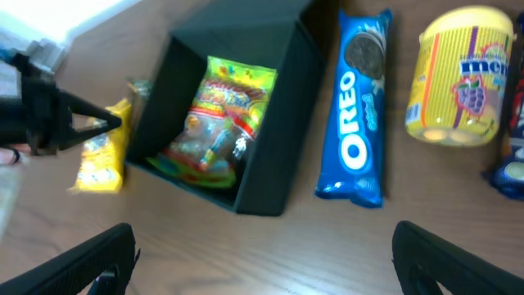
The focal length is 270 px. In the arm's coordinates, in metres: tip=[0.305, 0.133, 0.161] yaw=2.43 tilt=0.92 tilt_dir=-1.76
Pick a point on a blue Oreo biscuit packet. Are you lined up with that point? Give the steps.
Blue Oreo biscuit packet: pixel (350, 177)
Spot straight below the gripper: (367, 240)
Offset right in the image ≈ -0.001 m
Offset up in the image ≈ 0.050 m
Image right, in the arm's axes = (cos(yaw), sin(yaw)) = (cos(2.43), sin(2.43)) = (-0.757, 0.653)
Image up, in the arm's axes = (-sin(yaw), cos(yaw)) = (-0.653, -0.757)
Move = offset right × image right + offset up × image up = -0.001 × (-0.757, 0.653) + 0.050 × (-0.653, -0.757) = (-0.032, -0.039) m
Goal = tip + move = (0.305, 0.133) + (-0.032, -0.039) = (0.273, 0.094) m
Distance to move = √((-0.032)² + (-0.039)²) = 0.050 m
Lined up (within 0.02 m)? 0.050 ≥ 0.02, so no
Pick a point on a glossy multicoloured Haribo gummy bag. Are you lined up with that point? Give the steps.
Glossy multicoloured Haribo gummy bag: pixel (199, 159)
Spot straight below the gripper: (367, 240)
Offset right in the image ≈ -0.183 m
Offset up in the image ≈ 0.093 m
Image right, in the arm's axes = (cos(yaw), sin(yaw)) = (cos(2.43), sin(2.43)) = (-0.757, 0.653)
Image up, in the arm's axes = (-sin(yaw), cos(yaw)) = (-0.653, -0.757)
Move = offset right × image right + offset up × image up = -0.183 × (-0.757, 0.653) + 0.093 × (-0.653, -0.757) = (0.078, -0.190) m
Goal = tip + move = (0.305, 0.133) + (0.078, -0.190) = (0.383, -0.057) m
Distance to move = √(0.078² + (-0.190)²) = 0.205 m
Lined up (within 0.02 m)? 0.205 ≥ 0.02, so no
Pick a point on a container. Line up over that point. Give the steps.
Container: pixel (461, 72)
Spot straight below the gripper: (367, 240)
Offset right in the image ≈ 0.085 m
Offset up in the image ≈ 0.106 m
Image right, in the arm's axes = (cos(yaw), sin(yaw)) = (cos(2.43), sin(2.43)) = (-0.757, 0.653)
Image up, in the arm's axes = (-sin(yaw), cos(yaw)) = (-0.653, -0.757)
Move = offset right × image right + offset up × image up = 0.085 × (-0.757, 0.653) + 0.106 × (-0.653, -0.757) = (-0.134, -0.025) m
Goal = tip + move = (0.305, 0.133) + (-0.134, -0.025) = (0.171, 0.108) m
Distance to move = √((-0.134)² + (-0.025)²) = 0.136 m
Lined up before moving (within 0.02 m)? 0.136 ≥ 0.02, so no
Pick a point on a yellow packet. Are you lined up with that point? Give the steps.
Yellow packet: pixel (101, 172)
Spot straight below the gripper: (367, 240)
Offset right in the image ≈ -0.404 m
Offset up in the image ≈ 0.101 m
Image right, in the arm's axes = (cos(yaw), sin(yaw)) = (cos(2.43), sin(2.43)) = (-0.757, 0.653)
Image up, in the arm's axes = (-sin(yaw), cos(yaw)) = (-0.653, -0.757)
Move = offset right × image right + offset up × image up = -0.404 × (-0.757, 0.653) + 0.101 × (-0.653, -0.757) = (0.240, -0.340) m
Goal = tip + move = (0.305, 0.133) + (0.240, -0.340) = (0.545, -0.207) m
Distance to move = √(0.240² + (-0.340)²) = 0.416 m
Lined up (within 0.02 m)? 0.416 ≥ 0.02, so no
